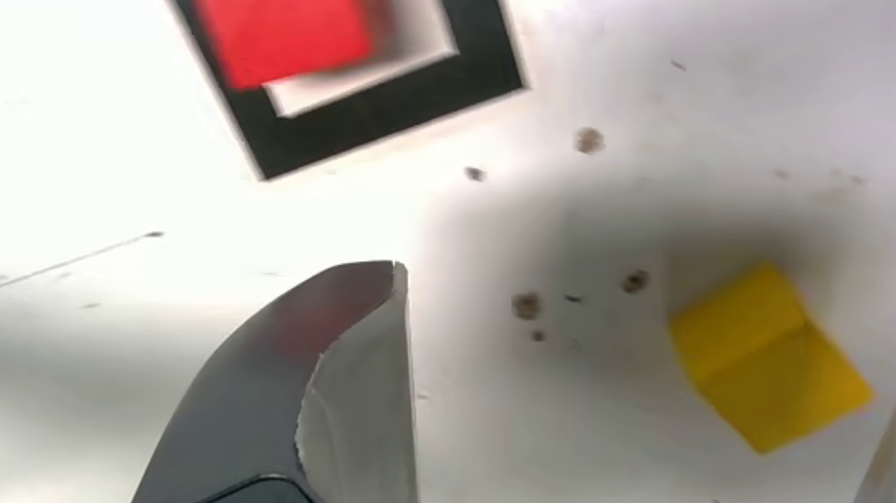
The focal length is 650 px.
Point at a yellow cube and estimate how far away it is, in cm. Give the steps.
Position in the image: (761, 362)
Opposite edges: (712, 294), (815, 429)
Apparent span = √((815 − 712)² + (429 − 294)²) = 170 px
Physical span ≈ 5.5 cm
Distance = focal length × physical span ÷ apparent span = 650 × 5.5 ÷ 170 = 21.0 cm
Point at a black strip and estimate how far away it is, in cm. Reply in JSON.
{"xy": [480, 74], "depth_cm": 20.3}
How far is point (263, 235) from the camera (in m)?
0.246
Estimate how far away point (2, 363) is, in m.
0.307
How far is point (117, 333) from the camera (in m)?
0.285
